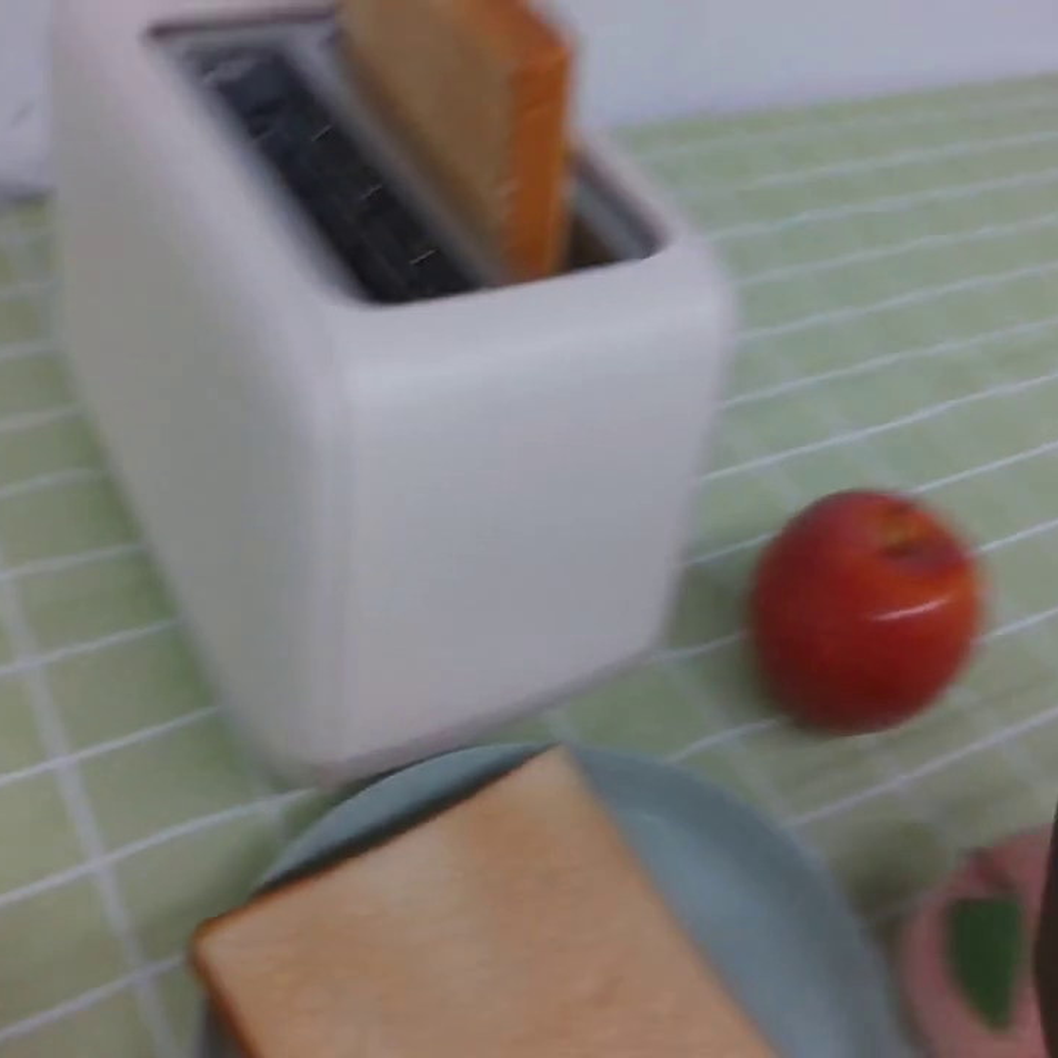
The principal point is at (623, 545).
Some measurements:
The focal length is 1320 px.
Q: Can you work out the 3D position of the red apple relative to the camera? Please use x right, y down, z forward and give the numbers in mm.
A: (80, 12, 438)
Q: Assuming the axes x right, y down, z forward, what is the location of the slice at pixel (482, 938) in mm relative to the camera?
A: (-37, 102, 344)
